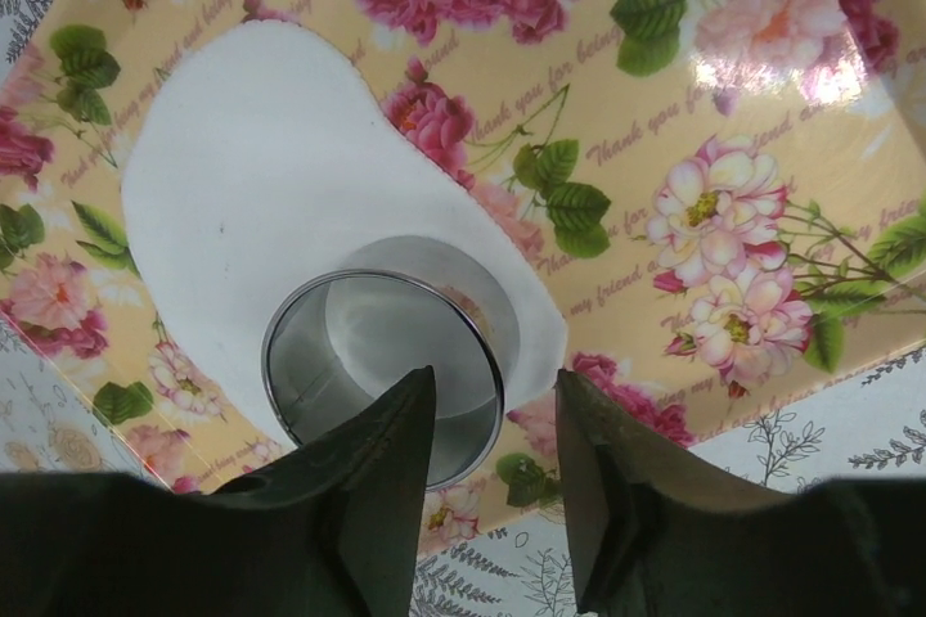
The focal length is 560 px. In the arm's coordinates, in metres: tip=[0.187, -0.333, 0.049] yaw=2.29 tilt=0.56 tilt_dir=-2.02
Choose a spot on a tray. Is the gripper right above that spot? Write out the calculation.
Tray: pixel (736, 163)
Spot straight below the gripper: (513, 348)
Offset right in the image ≈ 0.058 m
Offset up in the image ≈ 0.057 m
Image right, in the arm's axes = (cos(yaw), sin(yaw)) = (cos(2.29), sin(2.29)) = (-0.659, 0.752)
Image up, in the arm's axes = (-sin(yaw), cos(yaw)) = (-0.752, -0.659)
Move = offset right × image right + offset up × image up = 0.058 × (-0.659, 0.752) + 0.057 × (-0.752, -0.659) = (-0.081, 0.006) m
Goal = tip + move = (0.187, -0.333) + (-0.081, 0.006) = (0.106, -0.327) m
Distance to move = √((-0.081)² + 0.006²) = 0.081 m
Lined up (within 0.02 m)? 0.081 ≥ 0.02, so no
